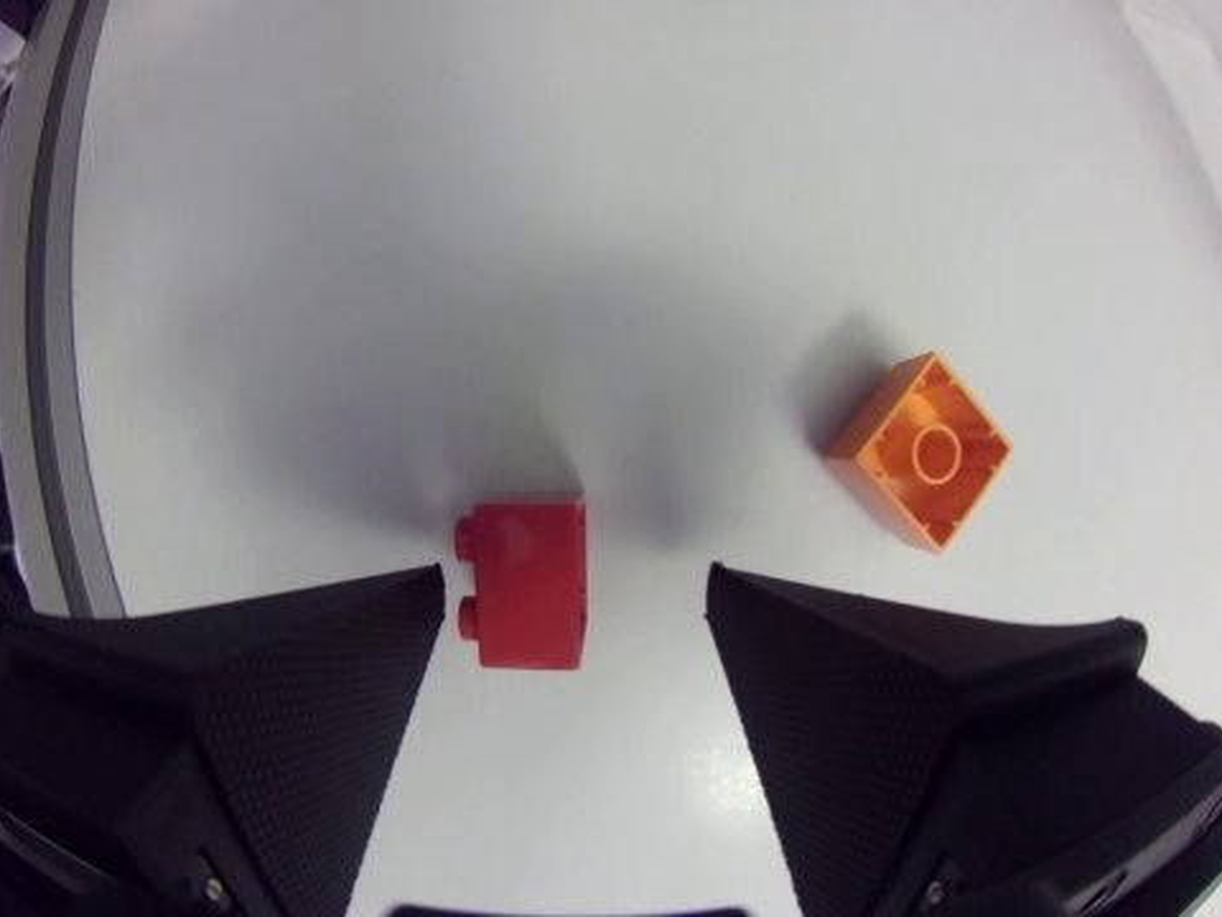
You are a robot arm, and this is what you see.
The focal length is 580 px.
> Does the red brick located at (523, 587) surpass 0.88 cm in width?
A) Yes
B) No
A
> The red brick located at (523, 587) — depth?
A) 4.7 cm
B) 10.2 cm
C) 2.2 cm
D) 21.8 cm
B
